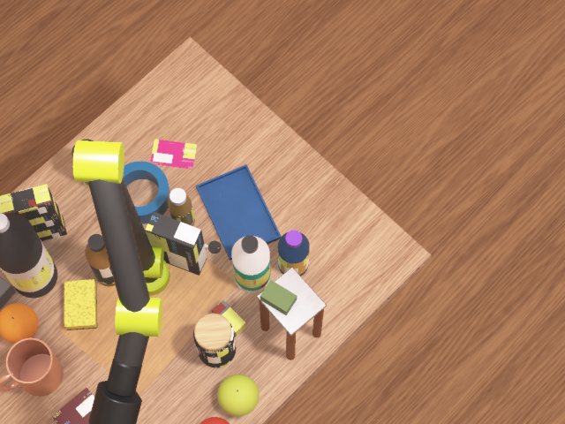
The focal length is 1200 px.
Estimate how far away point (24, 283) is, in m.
2.200
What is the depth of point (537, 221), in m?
3.270
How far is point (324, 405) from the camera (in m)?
3.095
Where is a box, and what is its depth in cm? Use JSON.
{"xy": [36, 210], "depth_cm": 218.2}
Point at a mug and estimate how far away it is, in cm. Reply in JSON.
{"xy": [32, 367], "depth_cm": 223.7}
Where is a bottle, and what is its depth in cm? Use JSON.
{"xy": [181, 207], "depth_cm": 222.9}
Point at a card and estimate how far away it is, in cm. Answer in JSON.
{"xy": [173, 154], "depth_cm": 239.0}
